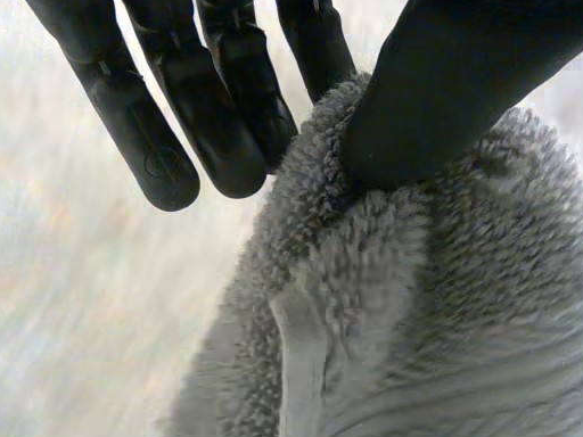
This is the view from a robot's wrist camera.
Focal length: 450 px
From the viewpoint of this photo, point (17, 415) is 473 mm away.
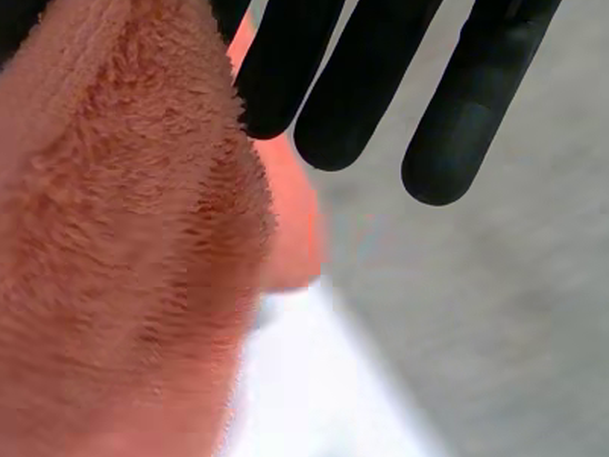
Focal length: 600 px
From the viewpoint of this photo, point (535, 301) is 566 mm away.
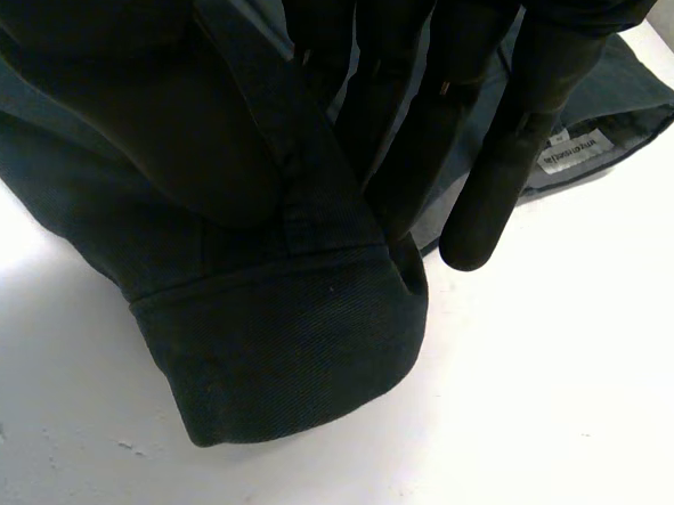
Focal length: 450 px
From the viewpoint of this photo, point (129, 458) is 122 mm away.
